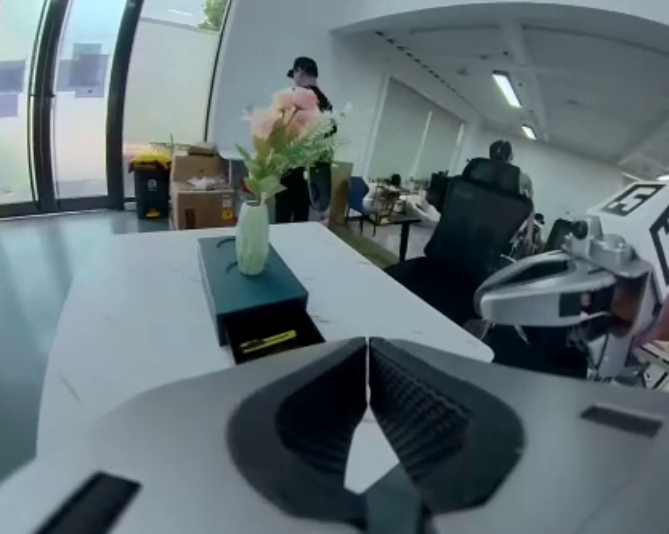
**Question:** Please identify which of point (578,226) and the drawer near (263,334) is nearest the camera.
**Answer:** Point (578,226) is nearer the lens.

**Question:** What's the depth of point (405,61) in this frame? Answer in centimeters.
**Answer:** Roughly 287.3 centimeters.

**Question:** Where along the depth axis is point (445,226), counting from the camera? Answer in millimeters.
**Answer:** 1370 millimeters.

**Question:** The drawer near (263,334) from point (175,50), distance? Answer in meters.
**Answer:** Roughly 2.997 meters.

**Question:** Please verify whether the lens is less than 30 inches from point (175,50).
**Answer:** No

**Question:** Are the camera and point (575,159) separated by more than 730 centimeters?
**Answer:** No

